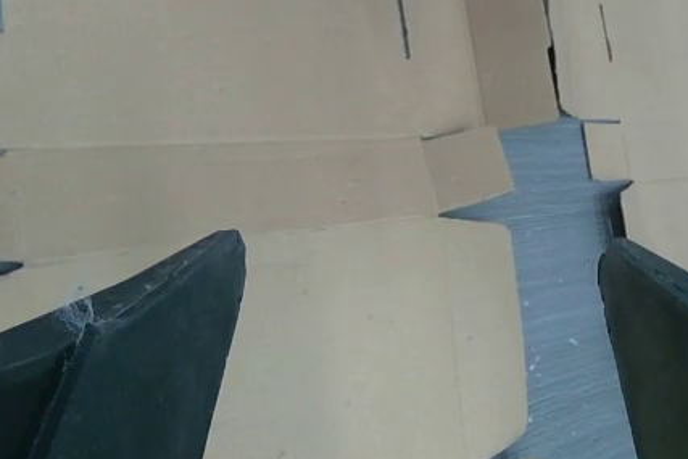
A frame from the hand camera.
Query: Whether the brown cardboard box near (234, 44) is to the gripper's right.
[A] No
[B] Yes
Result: A
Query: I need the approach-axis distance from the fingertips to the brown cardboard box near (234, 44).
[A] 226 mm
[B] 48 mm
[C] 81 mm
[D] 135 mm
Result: A
